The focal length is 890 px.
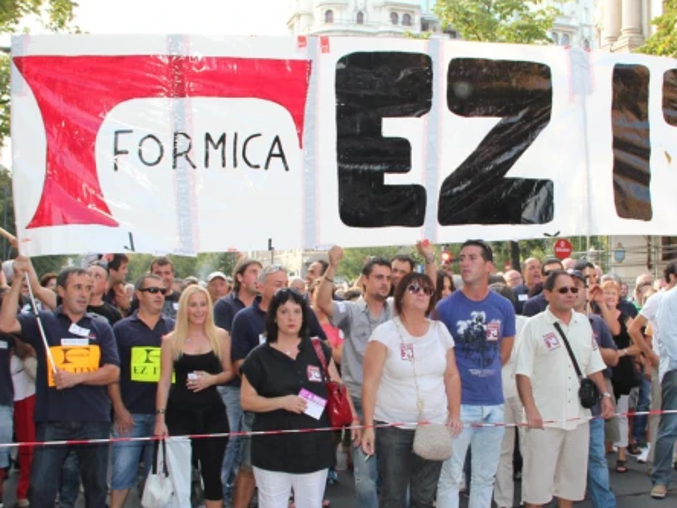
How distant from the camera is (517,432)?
7670 mm

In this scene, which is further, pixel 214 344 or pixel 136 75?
pixel 214 344

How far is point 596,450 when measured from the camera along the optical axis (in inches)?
263

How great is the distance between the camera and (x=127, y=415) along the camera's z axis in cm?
651

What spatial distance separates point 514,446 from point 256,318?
103 inches

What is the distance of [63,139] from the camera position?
17.8 ft

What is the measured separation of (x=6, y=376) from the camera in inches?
247

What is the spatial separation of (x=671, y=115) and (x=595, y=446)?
100 inches

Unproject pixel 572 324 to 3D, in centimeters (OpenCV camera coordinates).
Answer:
(170, 51, 636)

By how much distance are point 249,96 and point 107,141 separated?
2.90ft

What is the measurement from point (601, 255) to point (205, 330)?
2755 centimetres

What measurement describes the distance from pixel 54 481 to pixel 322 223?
7.83 feet

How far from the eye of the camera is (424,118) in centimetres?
590

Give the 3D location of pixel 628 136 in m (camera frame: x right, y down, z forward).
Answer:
(2.03, -0.82, 6.16)

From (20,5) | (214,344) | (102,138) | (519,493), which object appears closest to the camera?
(102,138)

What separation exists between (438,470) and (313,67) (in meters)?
2.68

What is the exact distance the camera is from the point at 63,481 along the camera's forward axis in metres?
7.51

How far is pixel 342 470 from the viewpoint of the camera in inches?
374

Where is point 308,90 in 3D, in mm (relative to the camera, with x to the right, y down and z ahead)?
(-180, -1024, 5719)

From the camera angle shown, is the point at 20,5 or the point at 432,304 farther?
the point at 20,5

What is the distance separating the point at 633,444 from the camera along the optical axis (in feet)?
32.4

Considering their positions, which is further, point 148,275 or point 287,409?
point 148,275

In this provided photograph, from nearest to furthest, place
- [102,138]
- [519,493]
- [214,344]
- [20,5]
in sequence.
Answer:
[102,138]
[214,344]
[519,493]
[20,5]
